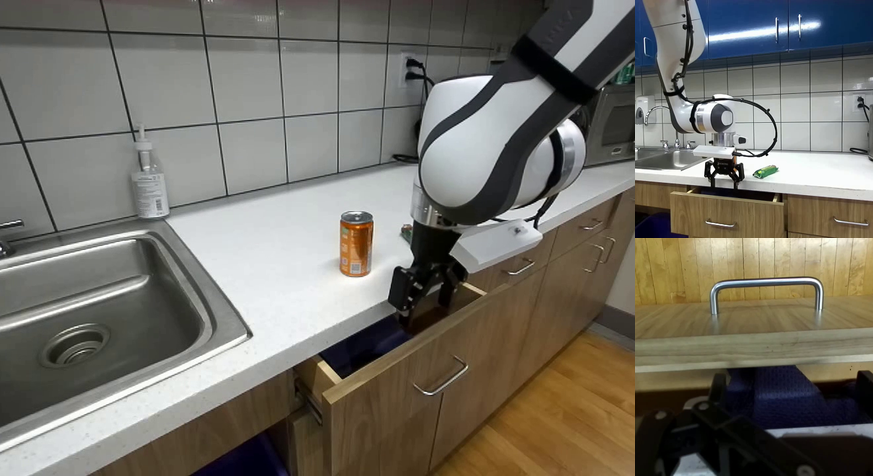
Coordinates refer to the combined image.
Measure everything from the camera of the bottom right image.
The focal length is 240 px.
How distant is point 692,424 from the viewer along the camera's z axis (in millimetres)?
112

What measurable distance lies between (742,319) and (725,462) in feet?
0.444

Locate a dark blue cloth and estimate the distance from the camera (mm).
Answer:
(789, 404), 250 mm

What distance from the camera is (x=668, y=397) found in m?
0.303

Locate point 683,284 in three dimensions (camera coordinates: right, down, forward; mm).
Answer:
(-274, -285, 939)

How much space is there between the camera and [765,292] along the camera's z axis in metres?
0.972

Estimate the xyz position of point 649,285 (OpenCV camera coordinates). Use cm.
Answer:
(-40.7, -27.7, 93.1)

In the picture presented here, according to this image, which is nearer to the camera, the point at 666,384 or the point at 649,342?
the point at 649,342

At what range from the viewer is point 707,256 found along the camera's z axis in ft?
2.986

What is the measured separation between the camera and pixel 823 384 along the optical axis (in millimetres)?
313

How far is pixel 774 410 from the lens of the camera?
0.803 feet

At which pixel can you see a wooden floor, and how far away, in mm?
[664, 271], 917 mm

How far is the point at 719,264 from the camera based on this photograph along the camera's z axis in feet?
3.026

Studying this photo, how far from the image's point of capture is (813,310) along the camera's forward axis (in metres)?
0.241

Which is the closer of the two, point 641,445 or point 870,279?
point 641,445

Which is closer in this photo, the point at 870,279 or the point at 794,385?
the point at 794,385

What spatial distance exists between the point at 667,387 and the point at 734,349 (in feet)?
0.529

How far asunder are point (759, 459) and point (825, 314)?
0.174 m

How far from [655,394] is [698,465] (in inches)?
6.74
